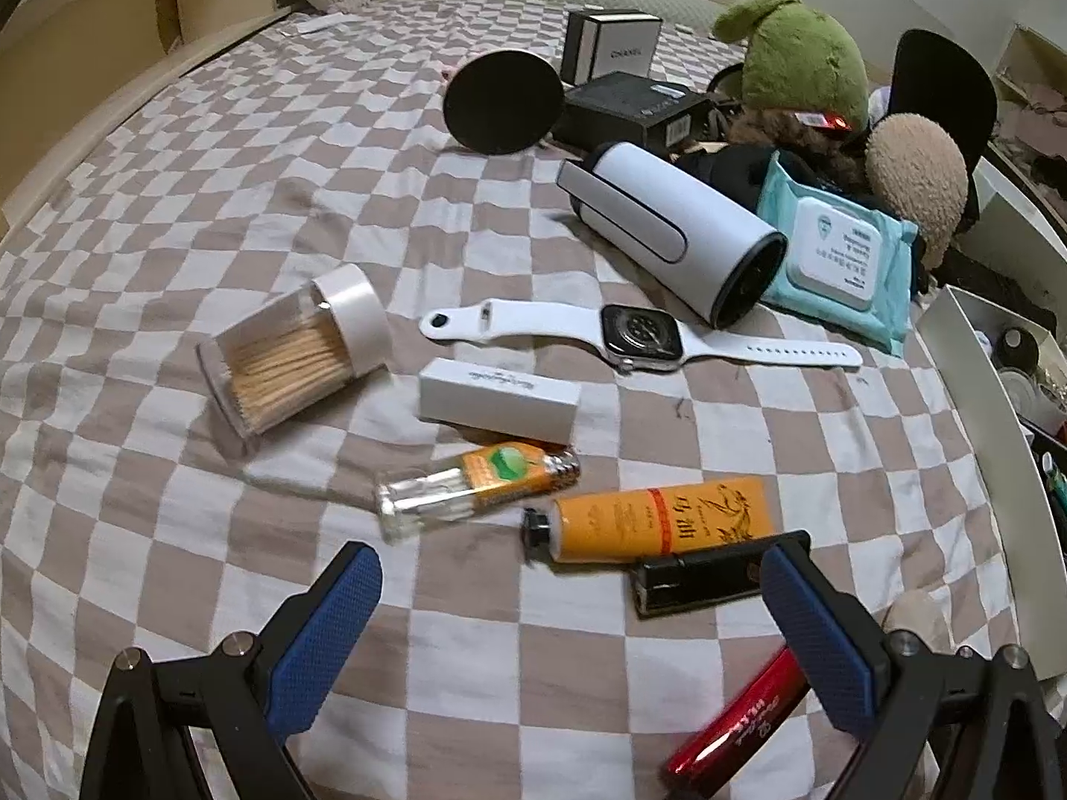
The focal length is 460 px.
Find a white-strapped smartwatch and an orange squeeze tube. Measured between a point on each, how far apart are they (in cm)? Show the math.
White-strapped smartwatch: at (647, 340), depth ≈ 22.6 cm
Orange squeeze tube: at (598, 528), depth ≈ 16.2 cm
Difference in the image plane ≈ 8.4 cm
Depth difference = 22.6 − 16.2 = 6.4 cm
Distance = √(difference in the image plane² + depth difference²) = √(8.4² + 6.4²) = 10.6 cm
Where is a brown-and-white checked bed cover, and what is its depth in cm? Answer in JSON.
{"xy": [498, 723], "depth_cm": 13.0}
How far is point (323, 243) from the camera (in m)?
0.237
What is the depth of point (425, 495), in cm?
16.5
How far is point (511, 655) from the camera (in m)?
0.146
